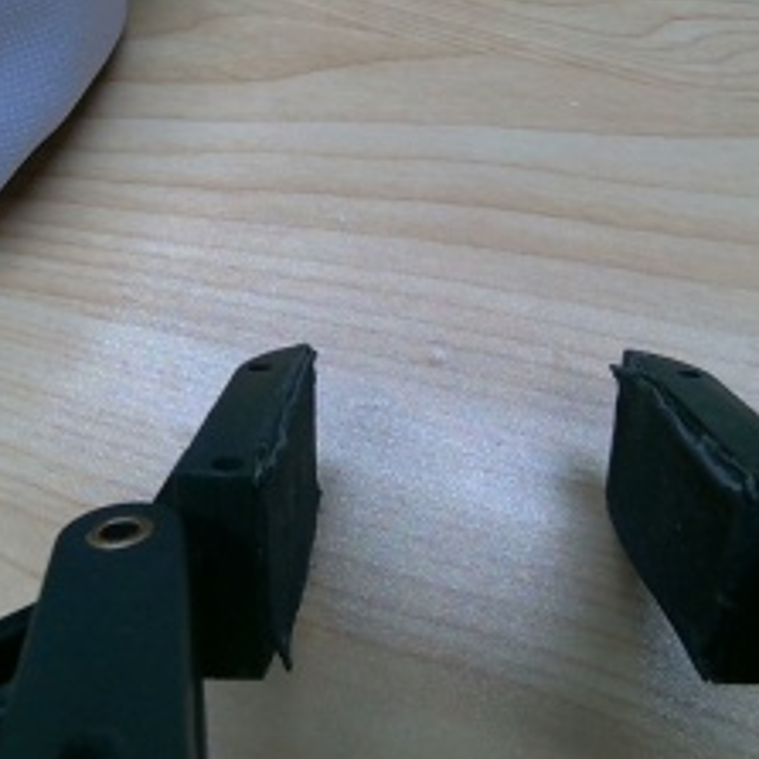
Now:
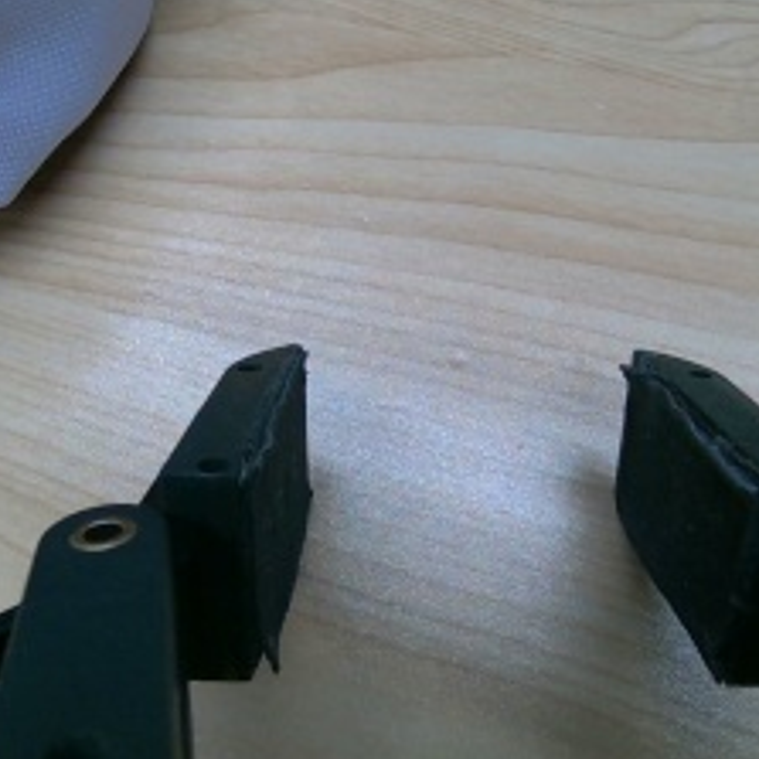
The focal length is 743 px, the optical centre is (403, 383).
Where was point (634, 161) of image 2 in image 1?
[610, 158]
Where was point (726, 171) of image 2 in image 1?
[701, 166]
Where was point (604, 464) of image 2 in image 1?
[585, 460]
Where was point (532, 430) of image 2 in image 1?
[511, 426]
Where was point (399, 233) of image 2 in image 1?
[377, 233]
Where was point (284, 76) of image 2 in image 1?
[260, 79]
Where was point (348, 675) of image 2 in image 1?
[331, 674]
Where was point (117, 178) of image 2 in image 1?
[93, 183]
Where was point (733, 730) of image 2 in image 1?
[713, 719]
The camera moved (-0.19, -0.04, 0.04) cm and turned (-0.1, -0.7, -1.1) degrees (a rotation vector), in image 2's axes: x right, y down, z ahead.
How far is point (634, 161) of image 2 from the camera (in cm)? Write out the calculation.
Same point in image 1: (610, 158)
Lens distortion: small
Without the rotation = (610, 158) rotated by (0.1, 0.7, 1.1) degrees = (624, 160)
Disparity in x = 624 − 634 = -10 px
Pixels from centre = 624 − 403 = 221 px
Depth = (focal length × move right − pixels from centre × move ahead) ÷ disparity = (743 × (-0.19) − 221 × 0.04) ÷ (-10) = (-141.17 − 8.84) ÷ (-10) = -150.01 ÷ (-10) = 15.0 cm
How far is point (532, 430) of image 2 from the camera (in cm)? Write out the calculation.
Same point in image 1: (511, 426)
Lens distortion: small
Without the rotation = (511, 426) rotated by (0.1, 0.7, 1.1) degrees = (519, 427)
Disparity in x = 519 − 532 = -13 px
Pixels from centre = 519 − 403 = 116 px
Depth = (focal length × move right − pixels from centre × move ahead) ÷ disparity = (743 × (-0.19) − 116 × 0.04) ÷ (-13) = (-141.17 − 4.64) ÷ (-13) = -145.81 ÷ (-13) = 11.2 cm
